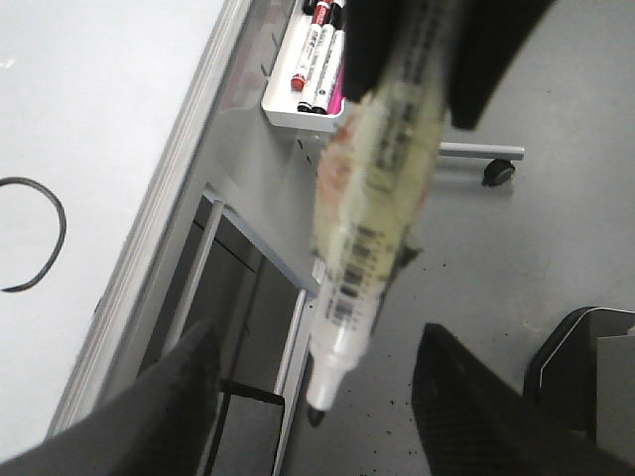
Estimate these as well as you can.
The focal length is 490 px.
What's the as-the-crow-flies distance from the spot at pixel (497, 125) to the spot at pixel (196, 66)? (in cm) No need to be exact. Answer: 100 centimeters.
How far away does the spot at pixel (475, 401) sit from the point where this was shot? (in cm) No need to be exact. Answer: 8 centimeters.
Give an estimate of the distance between the spot at pixel (211, 329) and the spot at pixel (307, 119). (in cm) No need to be exact. Answer: 39 centimeters.
How far is the spot at pixel (475, 401) located from the spot at pixel (43, 338)? (in cm) No need to be exact. Answer: 24 centimeters.
i need the depth for the spot at pixel (211, 329)
(in cm) No need to be exact. Answer: 11 centimeters.
Depth to the spot at pixel (497, 125), please. (in cm) No need to be exact. Answer: 118 centimeters.
Which is closer: the spot at pixel (43, 338), the spot at pixel (307, 119)? Answer: The spot at pixel (43, 338).
